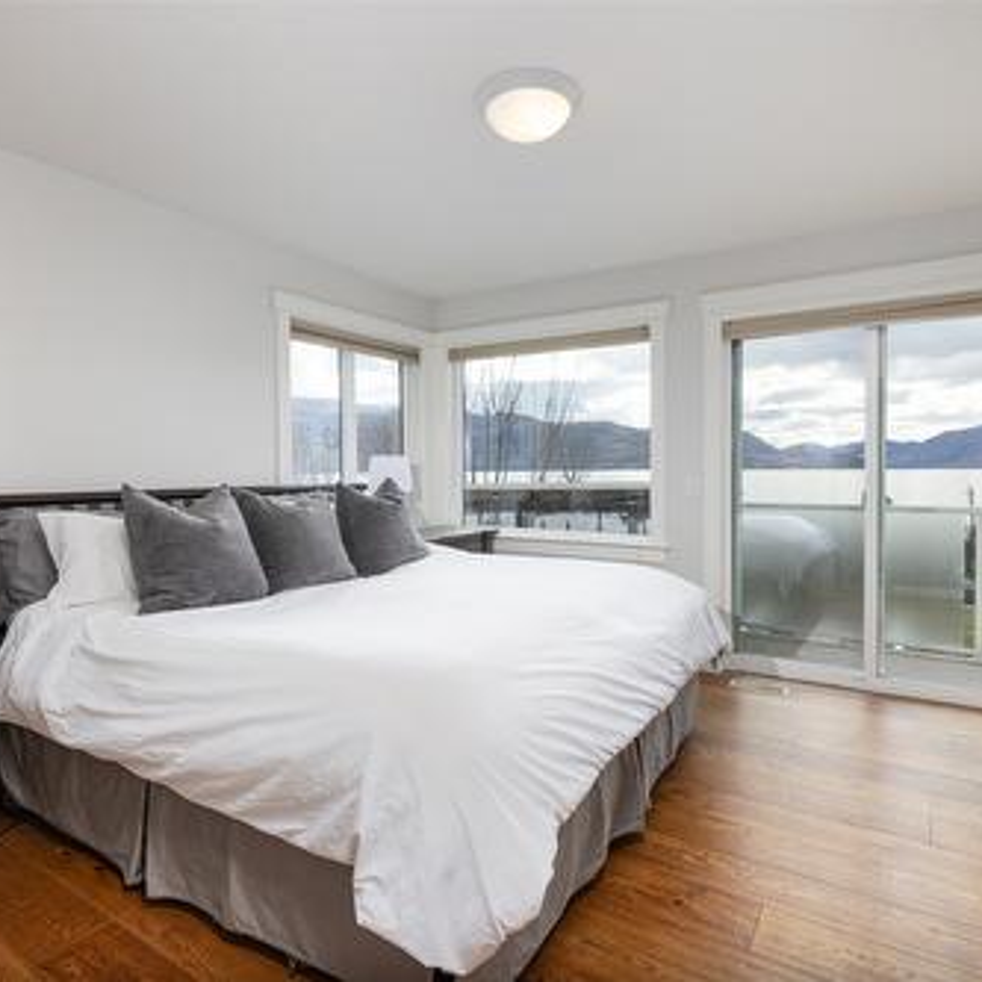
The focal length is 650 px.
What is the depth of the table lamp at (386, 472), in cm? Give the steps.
Endpoints: (366, 474), (413, 474)
Actual size: about 29.1 cm
Apparent size = 413 - 366 = 47 px
Distance = focal length * actual size / apparent size = 650 * 29.1 / 47 = 402.4 cm
